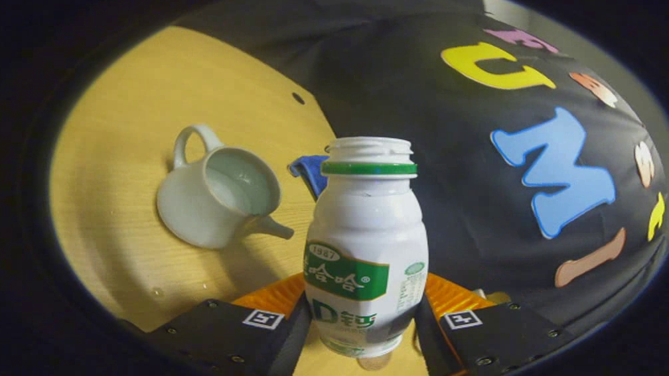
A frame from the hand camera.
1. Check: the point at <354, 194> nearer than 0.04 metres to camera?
no
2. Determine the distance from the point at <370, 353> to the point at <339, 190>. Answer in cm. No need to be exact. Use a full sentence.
The distance separating the point at <370, 353> and the point at <339, 190> is roughly 12 centimetres.
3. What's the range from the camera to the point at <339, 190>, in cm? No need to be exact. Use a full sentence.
Looking through the camera, the point at <339, 190> is about 8 centimetres away.
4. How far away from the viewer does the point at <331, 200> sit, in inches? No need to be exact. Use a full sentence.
The point at <331, 200> has a depth from the camera of 3 inches.
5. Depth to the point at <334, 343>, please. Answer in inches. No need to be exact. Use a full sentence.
From the viewpoint of this photo, the point at <334, 343> is 4 inches away.
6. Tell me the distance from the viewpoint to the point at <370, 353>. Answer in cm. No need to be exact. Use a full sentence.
Looking through the camera, the point at <370, 353> is about 8 centimetres away.
